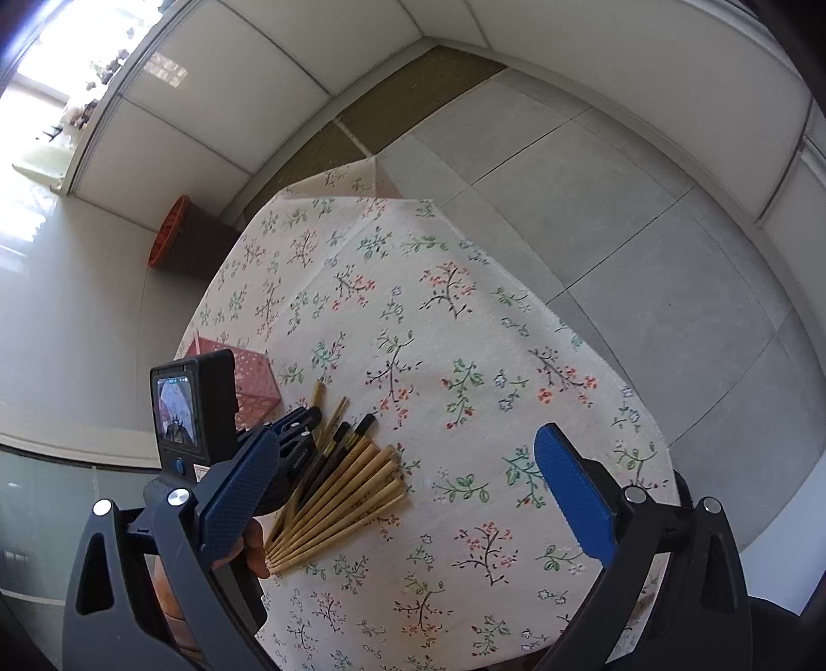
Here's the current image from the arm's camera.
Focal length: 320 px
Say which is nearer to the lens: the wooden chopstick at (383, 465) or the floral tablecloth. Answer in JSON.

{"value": "wooden chopstick"}

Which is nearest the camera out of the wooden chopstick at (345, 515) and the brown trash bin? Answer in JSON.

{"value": "wooden chopstick"}

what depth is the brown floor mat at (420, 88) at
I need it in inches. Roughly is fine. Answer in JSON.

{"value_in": 30}

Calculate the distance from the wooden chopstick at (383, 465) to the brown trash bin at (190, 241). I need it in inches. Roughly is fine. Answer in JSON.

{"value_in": 36}

